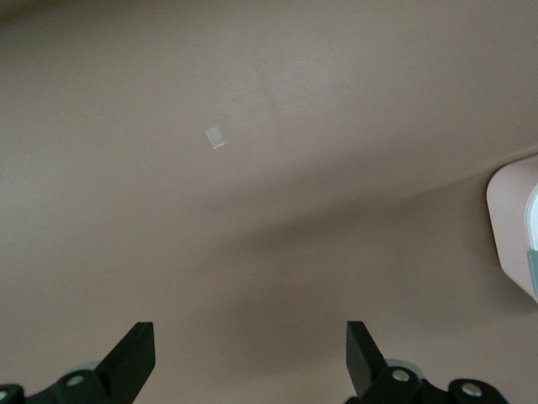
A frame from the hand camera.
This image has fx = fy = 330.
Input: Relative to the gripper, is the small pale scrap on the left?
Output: Yes
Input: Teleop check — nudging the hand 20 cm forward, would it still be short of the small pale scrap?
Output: Yes
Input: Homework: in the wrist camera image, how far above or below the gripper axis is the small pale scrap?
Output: 13.5 cm up in the wrist view.
